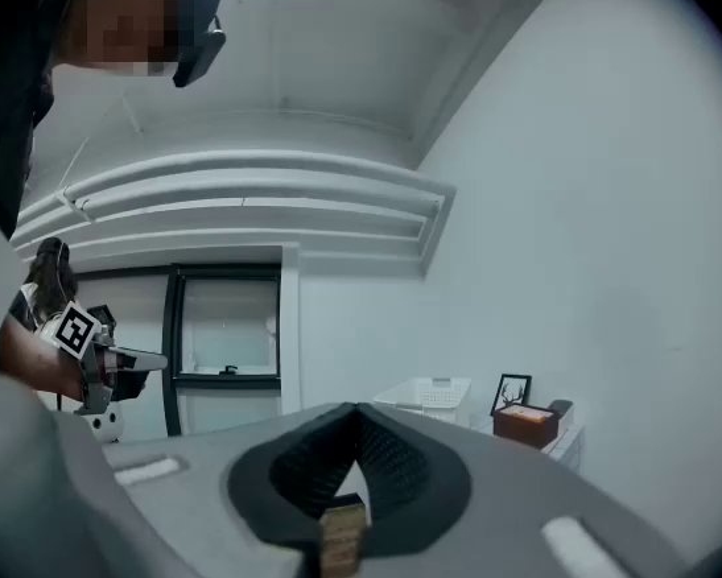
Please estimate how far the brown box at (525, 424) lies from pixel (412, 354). approx. 909 mm
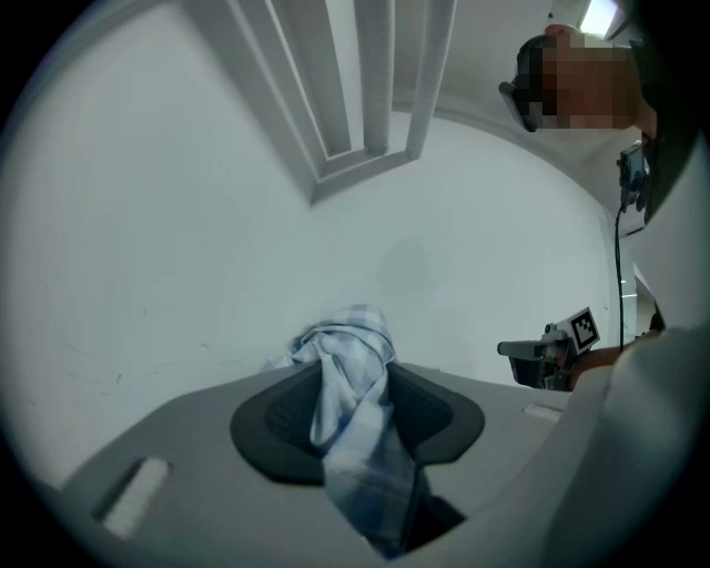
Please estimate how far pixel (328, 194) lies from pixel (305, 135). approx. 313 mm
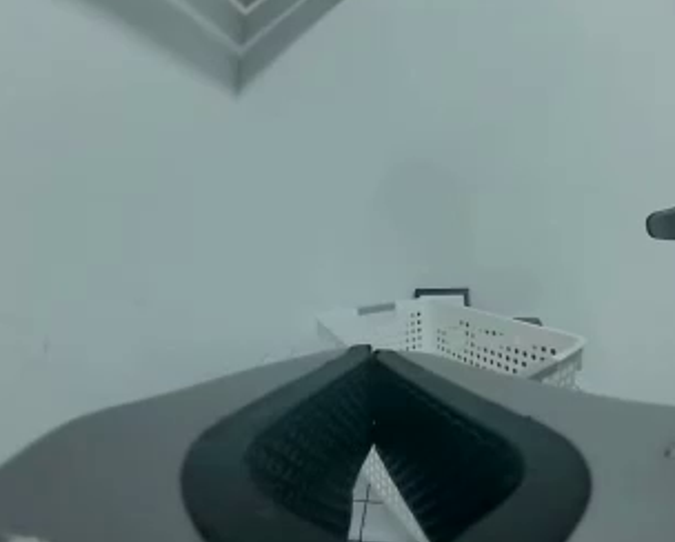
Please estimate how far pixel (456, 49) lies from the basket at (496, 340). approx. 852 mm
